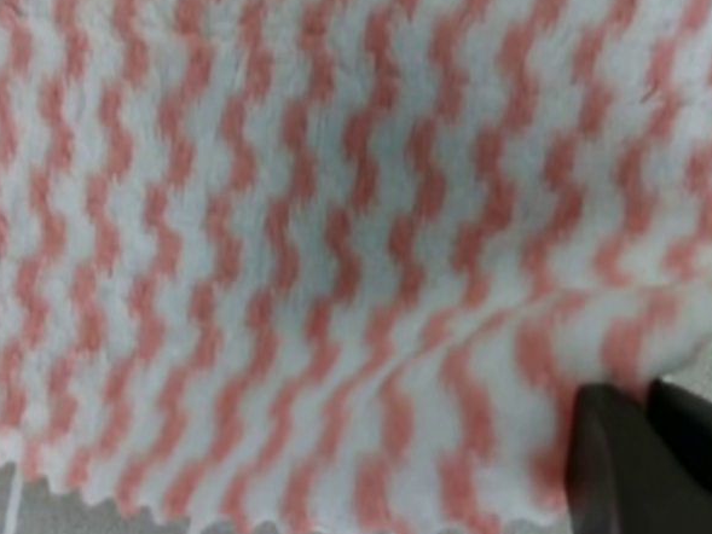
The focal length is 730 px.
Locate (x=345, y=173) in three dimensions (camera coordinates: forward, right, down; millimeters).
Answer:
(161, -2, -20)

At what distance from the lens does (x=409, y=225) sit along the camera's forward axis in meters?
0.160

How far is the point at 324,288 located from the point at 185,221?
3.4 centimetres

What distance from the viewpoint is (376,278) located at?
0.161 m

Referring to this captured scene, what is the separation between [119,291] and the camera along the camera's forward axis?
0.165 meters

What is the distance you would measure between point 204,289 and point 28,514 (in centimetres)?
7.6

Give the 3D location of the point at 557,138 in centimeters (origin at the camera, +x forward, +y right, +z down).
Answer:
(15.6, 4.2, -2.7)

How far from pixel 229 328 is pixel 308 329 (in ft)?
0.061

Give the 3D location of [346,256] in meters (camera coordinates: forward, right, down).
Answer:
(0.162, -0.002, -0.002)

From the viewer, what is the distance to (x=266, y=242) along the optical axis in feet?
0.535

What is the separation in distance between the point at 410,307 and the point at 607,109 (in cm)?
5.7

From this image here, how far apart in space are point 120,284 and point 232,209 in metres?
0.031

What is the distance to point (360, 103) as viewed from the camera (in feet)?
0.525

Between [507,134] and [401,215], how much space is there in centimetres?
2.8

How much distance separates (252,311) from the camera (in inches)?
6.50

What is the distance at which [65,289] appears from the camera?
166 millimetres

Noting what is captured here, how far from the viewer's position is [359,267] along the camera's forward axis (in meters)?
0.162

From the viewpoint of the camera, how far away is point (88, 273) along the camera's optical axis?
165 mm
